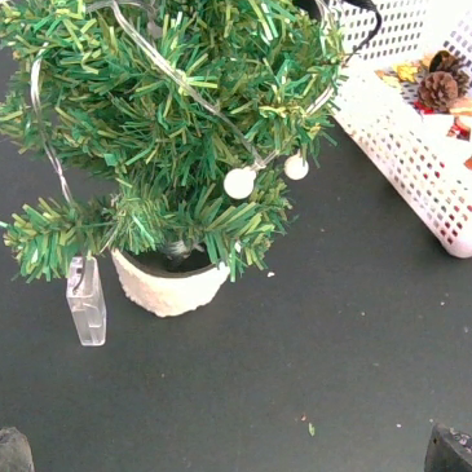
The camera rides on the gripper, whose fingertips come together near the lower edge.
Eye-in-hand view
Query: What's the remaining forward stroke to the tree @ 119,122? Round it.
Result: 18 centimetres more.
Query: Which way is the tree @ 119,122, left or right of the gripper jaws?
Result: For the tree @ 119,122, it's left.
